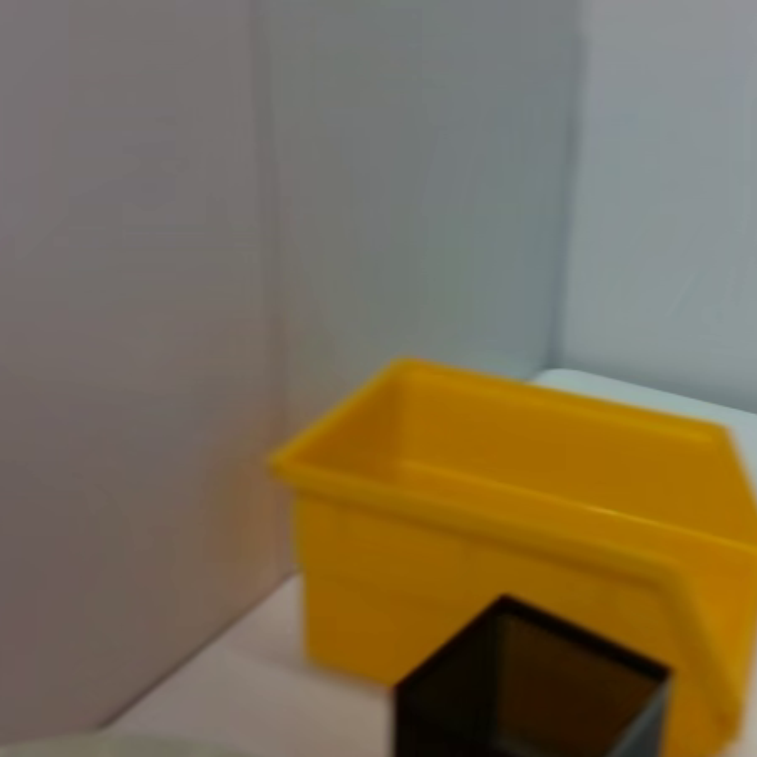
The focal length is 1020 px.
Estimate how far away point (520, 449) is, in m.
0.56
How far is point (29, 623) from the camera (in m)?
0.41
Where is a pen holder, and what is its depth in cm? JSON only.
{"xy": [531, 704], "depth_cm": 40.4}
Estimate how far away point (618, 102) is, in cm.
80.4
